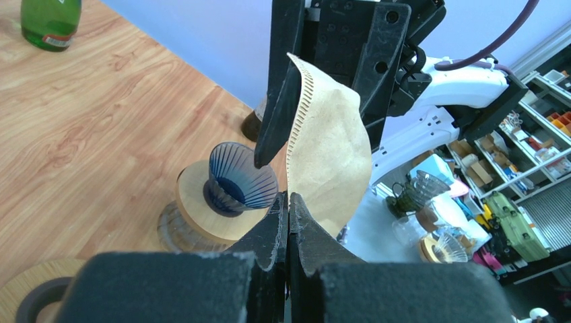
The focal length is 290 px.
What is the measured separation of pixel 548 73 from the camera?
3.72 metres

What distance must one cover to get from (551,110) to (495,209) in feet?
4.78

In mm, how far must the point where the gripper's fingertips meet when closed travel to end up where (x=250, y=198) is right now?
232

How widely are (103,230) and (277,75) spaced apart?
30.7 cm

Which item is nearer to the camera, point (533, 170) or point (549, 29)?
point (549, 29)

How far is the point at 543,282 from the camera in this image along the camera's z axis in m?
3.44

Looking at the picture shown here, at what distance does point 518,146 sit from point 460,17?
409.1 cm

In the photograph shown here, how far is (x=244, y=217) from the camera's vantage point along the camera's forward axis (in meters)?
0.37

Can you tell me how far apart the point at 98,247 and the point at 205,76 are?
0.49 m

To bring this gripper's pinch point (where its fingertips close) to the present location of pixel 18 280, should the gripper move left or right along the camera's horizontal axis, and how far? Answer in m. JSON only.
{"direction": "left", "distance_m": 0.247}

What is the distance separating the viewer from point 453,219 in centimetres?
83.0

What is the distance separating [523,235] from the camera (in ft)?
11.07

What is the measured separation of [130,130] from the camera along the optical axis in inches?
18.67

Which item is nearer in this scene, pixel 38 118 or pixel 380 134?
pixel 380 134

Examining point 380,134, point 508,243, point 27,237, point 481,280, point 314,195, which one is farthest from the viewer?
point 508,243

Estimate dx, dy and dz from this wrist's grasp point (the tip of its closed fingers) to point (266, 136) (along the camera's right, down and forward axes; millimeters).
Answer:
(-13, -35, 31)

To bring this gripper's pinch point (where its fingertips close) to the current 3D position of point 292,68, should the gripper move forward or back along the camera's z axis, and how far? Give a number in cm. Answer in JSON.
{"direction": "forward", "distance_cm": 4.7}

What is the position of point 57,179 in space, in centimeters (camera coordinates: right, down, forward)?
(-29.0, 1.9, 35.8)

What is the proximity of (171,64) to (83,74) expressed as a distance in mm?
206

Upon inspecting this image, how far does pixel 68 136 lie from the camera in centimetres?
40.1

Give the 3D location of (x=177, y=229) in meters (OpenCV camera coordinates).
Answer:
(-0.144, 0.083, 0.369)

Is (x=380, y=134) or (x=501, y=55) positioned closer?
(x=380, y=134)

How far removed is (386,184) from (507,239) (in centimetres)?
346.6

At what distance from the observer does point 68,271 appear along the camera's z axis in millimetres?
290

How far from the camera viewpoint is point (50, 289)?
0.27 metres

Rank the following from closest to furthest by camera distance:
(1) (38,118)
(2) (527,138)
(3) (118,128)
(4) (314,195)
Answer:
(4) (314,195)
(1) (38,118)
(3) (118,128)
(2) (527,138)

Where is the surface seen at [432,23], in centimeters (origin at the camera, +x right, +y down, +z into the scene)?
(13.5, -13.4, 27.4)
